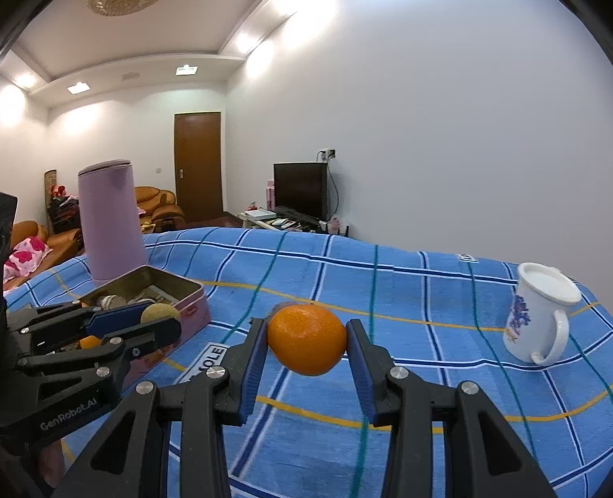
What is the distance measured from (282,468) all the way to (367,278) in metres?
0.265

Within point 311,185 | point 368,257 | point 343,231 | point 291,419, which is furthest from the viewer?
point 311,185

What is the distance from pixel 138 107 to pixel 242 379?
481.8 centimetres

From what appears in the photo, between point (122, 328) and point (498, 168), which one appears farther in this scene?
point (498, 168)

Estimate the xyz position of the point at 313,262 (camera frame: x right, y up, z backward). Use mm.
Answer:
(10, -20, -366)

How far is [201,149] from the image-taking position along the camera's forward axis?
12.640 feet

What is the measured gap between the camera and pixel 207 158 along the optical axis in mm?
3972

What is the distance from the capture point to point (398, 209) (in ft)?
4.550

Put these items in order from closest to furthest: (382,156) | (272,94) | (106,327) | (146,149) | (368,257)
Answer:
(106,327) < (368,257) < (382,156) < (272,94) < (146,149)

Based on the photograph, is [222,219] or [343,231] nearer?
[343,231]

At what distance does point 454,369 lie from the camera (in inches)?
7.40

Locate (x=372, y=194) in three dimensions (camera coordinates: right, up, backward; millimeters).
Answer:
(433, 363, -1538)

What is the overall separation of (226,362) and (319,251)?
30.1 centimetres

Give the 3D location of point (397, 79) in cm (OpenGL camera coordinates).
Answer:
(55.1, 104.5, -115.5)

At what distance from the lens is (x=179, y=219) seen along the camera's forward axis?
3.084 meters

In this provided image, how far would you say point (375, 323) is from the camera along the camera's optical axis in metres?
0.275

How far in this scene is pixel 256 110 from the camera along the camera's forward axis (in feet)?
9.047

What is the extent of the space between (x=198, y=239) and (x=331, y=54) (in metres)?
1.951

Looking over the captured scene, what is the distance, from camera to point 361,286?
0.329 meters

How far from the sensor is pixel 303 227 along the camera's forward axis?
1822 millimetres

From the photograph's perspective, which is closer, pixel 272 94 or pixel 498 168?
pixel 498 168

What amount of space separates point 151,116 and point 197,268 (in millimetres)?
4439

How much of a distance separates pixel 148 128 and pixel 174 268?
169.83 inches
